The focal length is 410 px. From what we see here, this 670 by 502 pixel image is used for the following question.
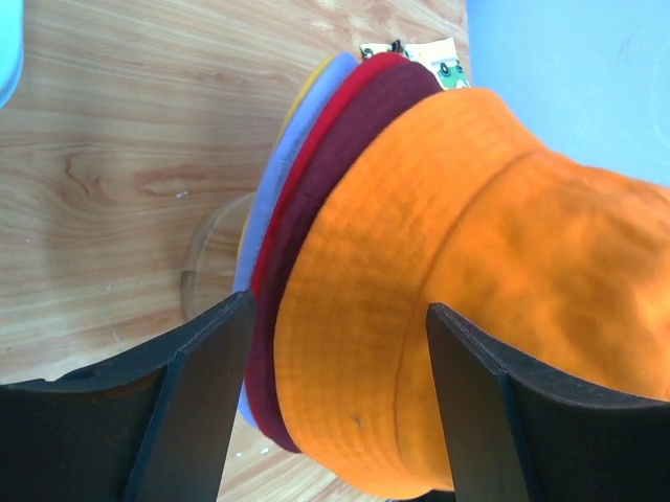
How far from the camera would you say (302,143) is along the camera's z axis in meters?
0.17

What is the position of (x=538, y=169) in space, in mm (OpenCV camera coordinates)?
(77, -33, 158)

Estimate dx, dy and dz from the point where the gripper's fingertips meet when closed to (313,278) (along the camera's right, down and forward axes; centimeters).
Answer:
(-1.0, -0.9, 1.4)

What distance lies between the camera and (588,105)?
0.61m

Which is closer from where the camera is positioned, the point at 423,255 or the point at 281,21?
the point at 423,255

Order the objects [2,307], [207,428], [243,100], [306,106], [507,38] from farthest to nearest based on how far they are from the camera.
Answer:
1. [507,38]
2. [243,100]
3. [2,307]
4. [306,106]
5. [207,428]

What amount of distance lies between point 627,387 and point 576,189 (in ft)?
0.23

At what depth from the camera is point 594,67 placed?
1.982 feet

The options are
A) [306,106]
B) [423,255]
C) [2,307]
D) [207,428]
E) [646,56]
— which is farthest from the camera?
[646,56]

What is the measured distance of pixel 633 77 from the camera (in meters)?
0.57

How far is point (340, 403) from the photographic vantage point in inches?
6.73

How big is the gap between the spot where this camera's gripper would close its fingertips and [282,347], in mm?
38

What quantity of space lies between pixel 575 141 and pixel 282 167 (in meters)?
0.62

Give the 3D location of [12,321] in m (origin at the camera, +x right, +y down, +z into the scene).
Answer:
(-0.179, 0.036, 0.219)

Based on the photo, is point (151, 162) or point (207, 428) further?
point (151, 162)

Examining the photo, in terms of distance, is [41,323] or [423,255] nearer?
[423,255]

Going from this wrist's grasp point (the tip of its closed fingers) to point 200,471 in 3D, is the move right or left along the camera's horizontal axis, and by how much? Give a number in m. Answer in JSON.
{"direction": "left", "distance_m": 0.033}

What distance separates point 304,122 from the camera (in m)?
0.17

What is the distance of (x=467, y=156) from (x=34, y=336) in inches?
9.70

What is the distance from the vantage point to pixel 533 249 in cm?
14.3

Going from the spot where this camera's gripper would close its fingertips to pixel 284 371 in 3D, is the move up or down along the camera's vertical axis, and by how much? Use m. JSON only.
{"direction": "down", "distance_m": 0.031}

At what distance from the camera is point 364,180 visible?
16.3 cm

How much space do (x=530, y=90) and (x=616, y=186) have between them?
60.9 cm

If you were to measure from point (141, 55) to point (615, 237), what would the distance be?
295 millimetres

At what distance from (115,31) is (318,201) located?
0.20 metres

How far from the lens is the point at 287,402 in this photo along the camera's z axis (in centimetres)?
17.9

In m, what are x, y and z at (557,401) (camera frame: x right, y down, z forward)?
(0.033, 0.022, 0.061)
